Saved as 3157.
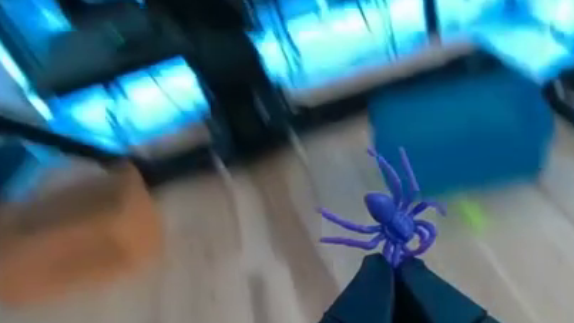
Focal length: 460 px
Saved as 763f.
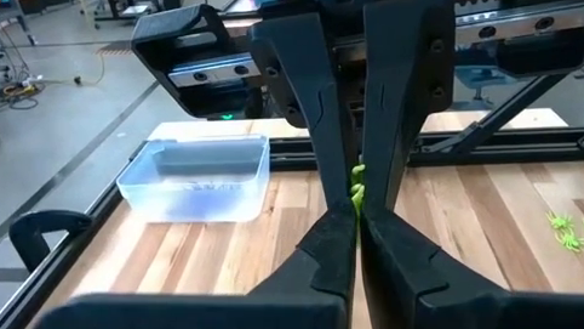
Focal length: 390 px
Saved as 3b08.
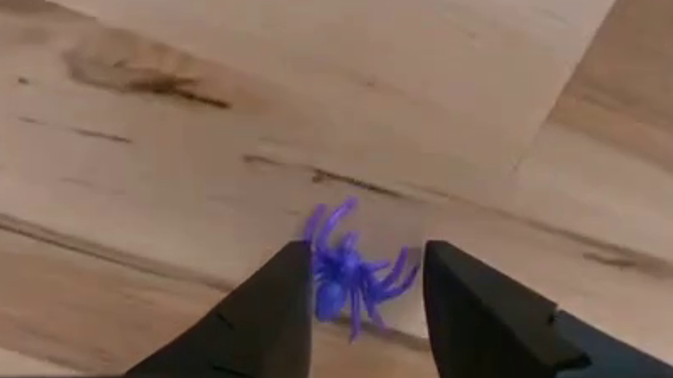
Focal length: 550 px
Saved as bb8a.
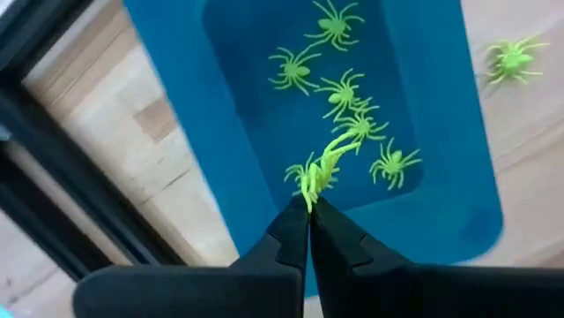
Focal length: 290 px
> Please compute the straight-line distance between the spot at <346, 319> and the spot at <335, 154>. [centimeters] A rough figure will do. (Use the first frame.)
55 centimetres
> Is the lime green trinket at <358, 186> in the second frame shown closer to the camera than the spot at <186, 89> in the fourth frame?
Yes
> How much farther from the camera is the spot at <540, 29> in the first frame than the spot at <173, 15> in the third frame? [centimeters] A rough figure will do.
253 centimetres
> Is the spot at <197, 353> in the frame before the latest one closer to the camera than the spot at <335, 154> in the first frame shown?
Yes
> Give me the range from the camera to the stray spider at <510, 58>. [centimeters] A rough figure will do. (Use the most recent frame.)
17 centimetres
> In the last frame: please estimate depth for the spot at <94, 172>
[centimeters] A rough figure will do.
21 centimetres
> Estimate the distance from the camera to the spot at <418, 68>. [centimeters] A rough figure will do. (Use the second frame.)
14 centimetres
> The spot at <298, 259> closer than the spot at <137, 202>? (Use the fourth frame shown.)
Yes
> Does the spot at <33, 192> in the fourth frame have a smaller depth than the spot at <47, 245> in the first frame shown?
Yes
